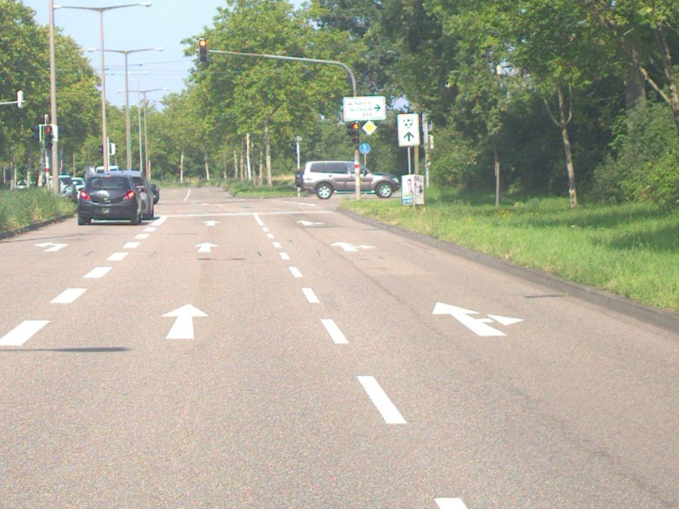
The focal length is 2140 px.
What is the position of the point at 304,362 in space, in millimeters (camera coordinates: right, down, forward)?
(-279, 858, 17170)

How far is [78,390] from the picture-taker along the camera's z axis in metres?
14.8

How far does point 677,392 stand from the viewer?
1449 cm

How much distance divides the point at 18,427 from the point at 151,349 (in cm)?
548

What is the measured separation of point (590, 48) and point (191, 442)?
2671cm

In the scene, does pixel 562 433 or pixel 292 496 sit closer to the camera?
pixel 292 496

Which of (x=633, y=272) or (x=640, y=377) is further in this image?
(x=633, y=272)

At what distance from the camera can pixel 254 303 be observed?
24.5 metres

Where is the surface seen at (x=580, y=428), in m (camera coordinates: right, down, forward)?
(1.44, 1.03, 12.83)

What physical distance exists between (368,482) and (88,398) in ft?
14.1

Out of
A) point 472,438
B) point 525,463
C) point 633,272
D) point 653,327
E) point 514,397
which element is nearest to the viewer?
point 525,463

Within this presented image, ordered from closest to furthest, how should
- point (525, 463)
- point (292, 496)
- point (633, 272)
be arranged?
1. point (292, 496)
2. point (525, 463)
3. point (633, 272)

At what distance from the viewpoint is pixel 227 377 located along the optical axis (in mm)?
15748

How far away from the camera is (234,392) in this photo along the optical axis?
581 inches

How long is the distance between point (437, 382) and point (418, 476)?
15.7ft

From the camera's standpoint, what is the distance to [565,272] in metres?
28.0

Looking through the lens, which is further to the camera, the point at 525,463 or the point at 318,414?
the point at 318,414

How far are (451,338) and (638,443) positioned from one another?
721 cm

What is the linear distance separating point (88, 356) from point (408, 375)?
310 cm

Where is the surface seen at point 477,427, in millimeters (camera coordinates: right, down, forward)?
(823, 1026, 12855)

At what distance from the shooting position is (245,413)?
1356 cm

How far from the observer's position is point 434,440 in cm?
1214

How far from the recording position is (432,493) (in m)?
10.1
